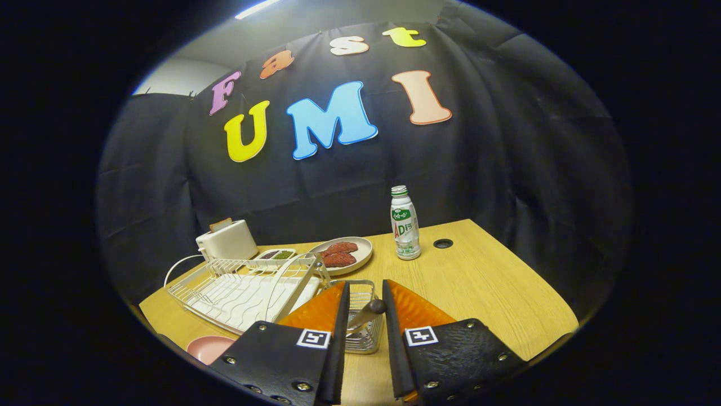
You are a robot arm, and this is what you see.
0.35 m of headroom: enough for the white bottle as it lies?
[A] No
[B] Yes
[B]
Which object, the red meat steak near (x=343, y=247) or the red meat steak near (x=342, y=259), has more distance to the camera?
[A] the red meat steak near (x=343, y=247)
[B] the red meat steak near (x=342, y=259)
[A]
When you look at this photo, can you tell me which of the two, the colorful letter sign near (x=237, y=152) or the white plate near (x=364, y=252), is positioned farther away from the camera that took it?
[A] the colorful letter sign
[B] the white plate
[A]
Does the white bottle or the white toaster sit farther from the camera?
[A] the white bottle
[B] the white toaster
[B]
